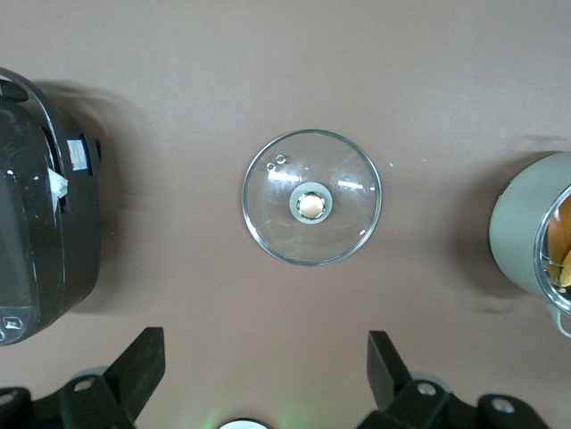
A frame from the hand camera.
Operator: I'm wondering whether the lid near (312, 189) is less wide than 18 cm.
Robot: no
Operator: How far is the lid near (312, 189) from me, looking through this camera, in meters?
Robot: 0.563
